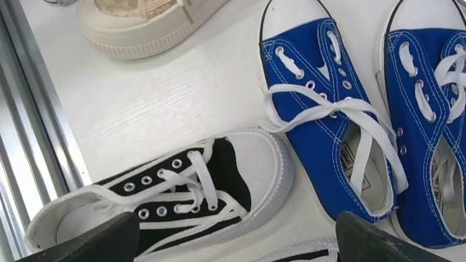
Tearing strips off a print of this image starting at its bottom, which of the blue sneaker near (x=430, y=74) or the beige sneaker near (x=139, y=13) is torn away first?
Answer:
The blue sneaker.
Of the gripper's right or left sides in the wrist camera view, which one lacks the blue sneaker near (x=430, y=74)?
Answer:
Left.
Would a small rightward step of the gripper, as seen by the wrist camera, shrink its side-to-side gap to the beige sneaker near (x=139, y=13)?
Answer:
No.
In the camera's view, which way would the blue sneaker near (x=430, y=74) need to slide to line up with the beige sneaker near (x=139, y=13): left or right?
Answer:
Left.
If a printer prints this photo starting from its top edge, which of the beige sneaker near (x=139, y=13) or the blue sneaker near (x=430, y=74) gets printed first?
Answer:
The beige sneaker.
